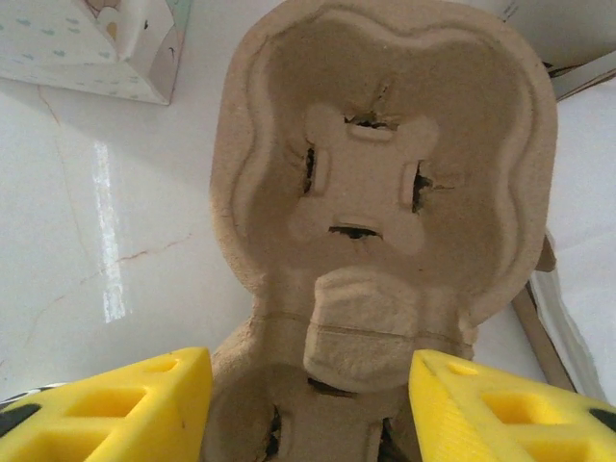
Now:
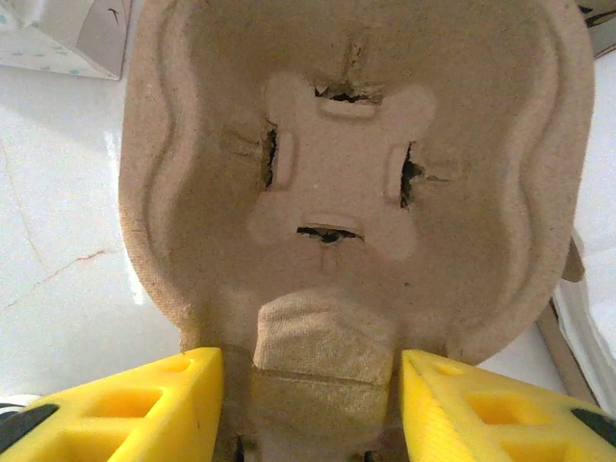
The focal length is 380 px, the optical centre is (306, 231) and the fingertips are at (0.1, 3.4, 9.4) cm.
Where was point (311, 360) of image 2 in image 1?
[358, 318]
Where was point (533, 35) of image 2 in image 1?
[514, 83]
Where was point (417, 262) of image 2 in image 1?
[426, 254]
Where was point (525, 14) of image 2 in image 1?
[508, 69]
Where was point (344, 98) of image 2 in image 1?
[368, 125]
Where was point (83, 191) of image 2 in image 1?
[131, 198]
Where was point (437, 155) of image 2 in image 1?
[442, 169]
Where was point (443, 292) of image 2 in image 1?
[450, 273]
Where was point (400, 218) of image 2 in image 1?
[412, 220]
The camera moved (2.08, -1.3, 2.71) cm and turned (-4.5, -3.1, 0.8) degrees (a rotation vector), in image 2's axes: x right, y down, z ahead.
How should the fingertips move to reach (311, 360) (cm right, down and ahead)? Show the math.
In image 1: (358, 318)
Lens distortion: small
With the camera's turn undone = (358, 318) rotated by (4.5, 3.1, -0.8) degrees = (379, 287)
Disparity in y = 287 - 360 = -73 px
Pixels from centre = 287 - 231 = 56 px
Depth = (focal length * move down - pixels from centre * move ahead) / disparity = (380 * (-1.3) - 56 * 2.71) / (-73) = (-494 - 151.76) / (-73) = -645.76 / (-73) = 8.8 cm
Right of the camera = (x - centre x) * depth / focal length = (311 - 306) * 8.8 / 380 = 0.1 cm
Down from the camera = (y - centre y) * depth / focal length = (360 - 231) * 8.8 / 380 = 3.0 cm
From the fingertips = (right, down, depth) - fingertips = (0.1, 3.0, 8.8) - (0.1, 3.4, 9.4) = (0.0, -0.4, -0.6) cm
Would closing now pinch that exact spot? yes
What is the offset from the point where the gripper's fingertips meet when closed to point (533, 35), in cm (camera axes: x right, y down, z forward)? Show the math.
In image 1: (514, 83)
Lens distortion: small, but the parallax is too slight for a reliable depth
Depth by eye: about 8.6 cm
Right of the camera = (x - centre x) * depth / focal length = (533 - 306) * 8.6 / 380 = 5.1 cm
Down from the camera = (y - centre y) * depth / focal length = (35 - 231) * 8.6 / 380 = -4.4 cm
From the fingertips = (right, down, depth) - fingertips = (5.1, -4.4, 8.6) - (0.1, 3.4, 9.4) = (5.0, -7.8, -0.8) cm
Would closing now pinch that exact spot? no
